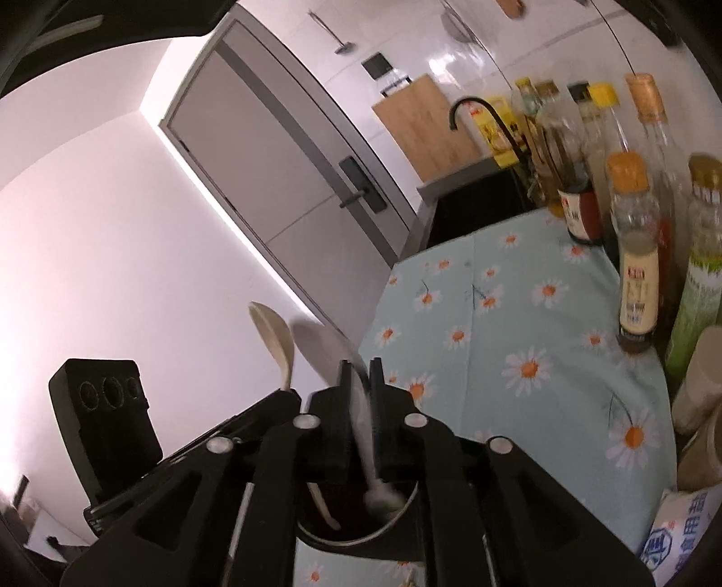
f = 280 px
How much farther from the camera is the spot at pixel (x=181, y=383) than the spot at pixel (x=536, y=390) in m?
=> 0.863 m
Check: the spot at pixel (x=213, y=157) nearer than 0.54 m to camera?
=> No
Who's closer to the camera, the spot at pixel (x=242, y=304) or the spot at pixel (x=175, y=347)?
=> The spot at pixel (x=175, y=347)
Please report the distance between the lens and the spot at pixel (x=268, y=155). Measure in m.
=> 1.145 m
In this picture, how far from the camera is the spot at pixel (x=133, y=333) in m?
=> 0.973 m
